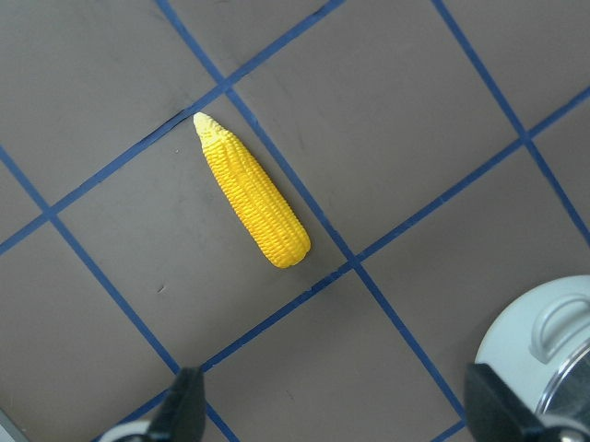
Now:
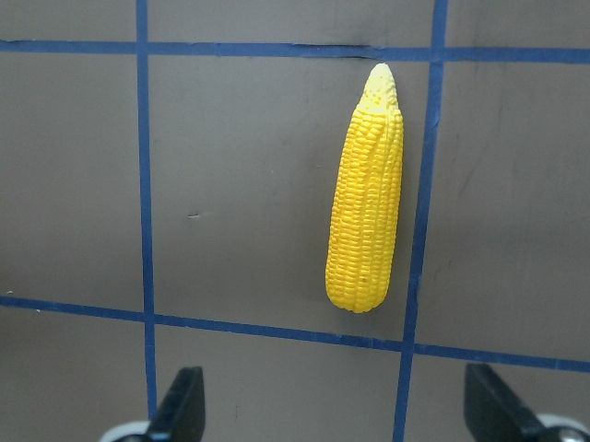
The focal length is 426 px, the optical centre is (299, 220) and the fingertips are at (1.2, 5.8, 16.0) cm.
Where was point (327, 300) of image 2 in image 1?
[278, 269]
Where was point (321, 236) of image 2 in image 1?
[246, 237]
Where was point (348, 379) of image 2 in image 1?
[338, 312]
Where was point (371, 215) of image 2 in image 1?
[259, 198]
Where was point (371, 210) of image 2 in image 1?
[256, 195]
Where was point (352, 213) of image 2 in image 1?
[247, 206]
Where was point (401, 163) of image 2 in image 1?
[252, 157]
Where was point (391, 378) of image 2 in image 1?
[362, 289]
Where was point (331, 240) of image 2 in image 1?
[250, 232]
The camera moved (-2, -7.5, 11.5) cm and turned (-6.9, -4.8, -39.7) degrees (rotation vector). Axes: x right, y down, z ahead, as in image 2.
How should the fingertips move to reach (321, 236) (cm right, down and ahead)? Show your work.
Same point in image 1: (246, 237)
Lens distortion: small
Corrected for the turn = (246, 237) rotated by (6.9, 4.8, 39.7) degrees = (297, 164)
Shift in y = 164 - 236 = -72 px
Pixels from centre = 164 - 220 = -56 px
Depth = (focal length · move down - pixels from centre · move ahead) / shift = (426 · (-7.5) - (-56) · 11.5) / (-72) = (-3195 - (-644)) / (-72) = -2551 / (-72) = 35.4 cm
Right of the camera = (x - centre x) · depth / focal length = (321 - 299) · 35.4 / 426 = 1.8 cm
Down from the camera = (y - centre y) · depth / focal length = (236 - 220) · 35.4 / 426 = 1.3 cm
From the fingertips = (right, down, depth) - fingertips = (1.8, 1.3, 35.4) - (1.2, 5.8, 16.0) = (0.6, -4.5, 19.4) cm
Between the fingers? no
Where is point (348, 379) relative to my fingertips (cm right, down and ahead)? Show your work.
Same point in image 1: (338, 312)
Lens distortion: small
Corrected for the turn = (338, 312) rotated by (6.9, 4.8, 39.7) degrees = (320, 279)
Shift in y = 279 - 379 = -100 px
Pixels from centre = 279 - 220 = 59 px
Depth = (focal length · move down - pixels from centre · move ahead) / shift = (426 · (-7.5) - 59 · 11.5) / (-100) = (-3195 - 678.5) / (-100) = -3873.5 / (-100) = 38.7 cm
Right of the camera = (x - centre x) · depth / focal length = (348 - 299) · 38.7 / 426 = 4.5 cm
Down from the camera = (y - centre y) · depth / focal length = (379 - 220) · 38.7 / 426 = 14.4 cm
From the fingertips = (right, down, depth) - fingertips = (4.5, 14.4, 38.7) - (1.2, 5.8, 16.0) = (3.3, 8.6, 22.7) cm
Between the fingers? no
